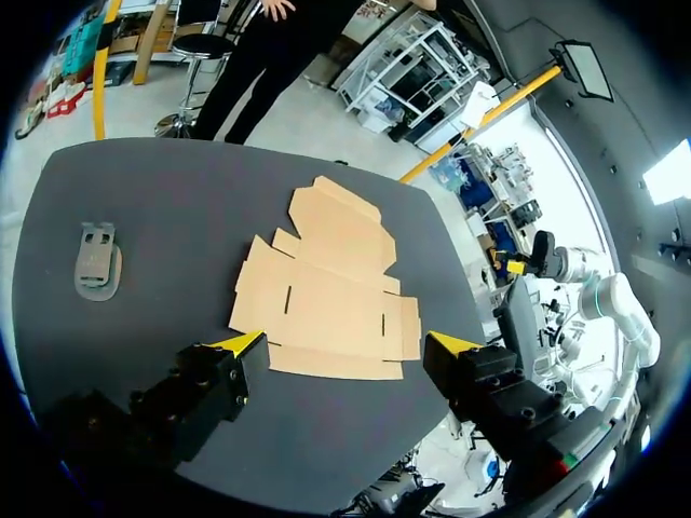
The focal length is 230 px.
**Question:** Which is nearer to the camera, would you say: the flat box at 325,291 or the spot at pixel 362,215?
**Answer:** The flat box at 325,291 is closer to the camera.

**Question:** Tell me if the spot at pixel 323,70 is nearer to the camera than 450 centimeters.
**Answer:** yes

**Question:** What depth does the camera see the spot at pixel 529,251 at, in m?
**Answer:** 3.312 meters, roughly.

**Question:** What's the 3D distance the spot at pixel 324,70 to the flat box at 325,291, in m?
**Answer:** It's about 3.845 meters.

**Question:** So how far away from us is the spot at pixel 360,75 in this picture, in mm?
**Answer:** That's 2365 millimeters.

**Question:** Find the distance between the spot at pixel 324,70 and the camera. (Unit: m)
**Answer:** 2.772 meters or so.

